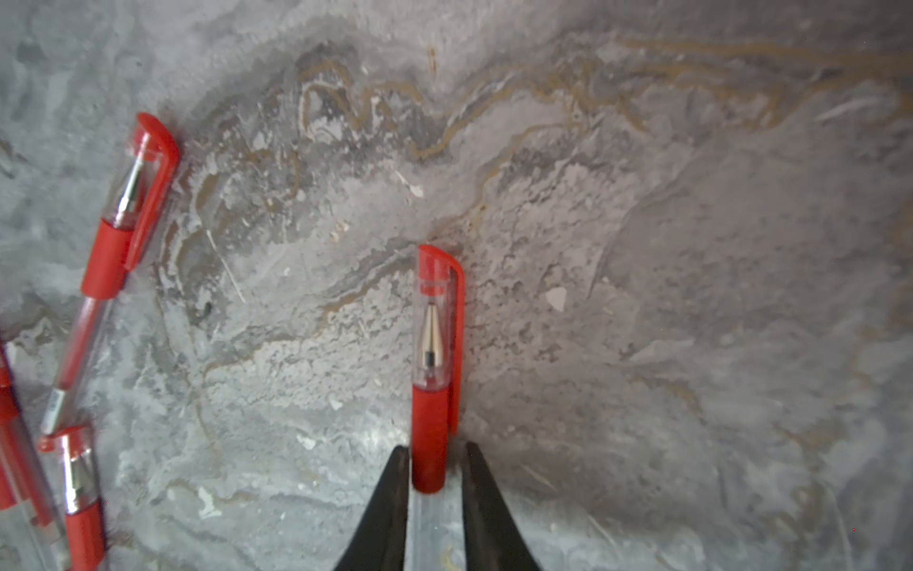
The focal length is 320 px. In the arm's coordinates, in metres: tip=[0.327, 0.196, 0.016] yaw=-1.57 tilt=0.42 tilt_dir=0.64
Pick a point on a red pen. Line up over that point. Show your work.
Red pen: at (429, 434)
Spot straight below the gripper: (440, 463)
Gap right in the picture: about -0.002 m
Gap up in the picture: about 0.011 m
Picture right, in the arm's axes = (cos(yaw), sin(yaw)) = (cos(-1.57), sin(-1.57)) = (0.001, -1.000)
Picture up, in the arm's axes = (-sin(yaw), cos(yaw)) = (1.000, 0.001)
Move = gap right * picture right + gap up * picture up = -0.002 * (0.001, -1.000) + 0.011 * (1.000, 0.001) = (0.011, 0.002) m
Goal = tip + move = (0.327, 0.196) + (0.011, 0.002) = (0.338, 0.198) m
Distance to move = sqrt(0.011^2 + 0.002^2) = 0.011 m
Lined up before the move (within 0.02 m)? 0.011 < 0.02, so yes
